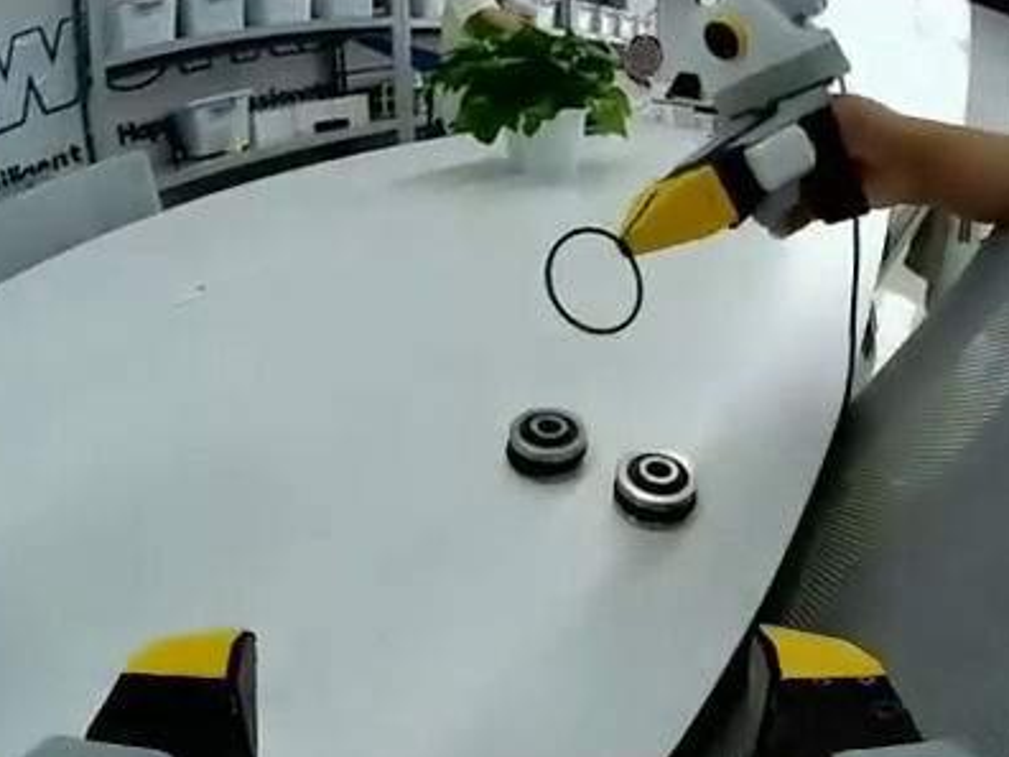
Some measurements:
The real width of the small round metal wheel located at 549,434 is roughly 4.1 cm.
Between the green plant located at 515,77 and the small round metal wheel located at 549,434, the one more in the foreground is the small round metal wheel.
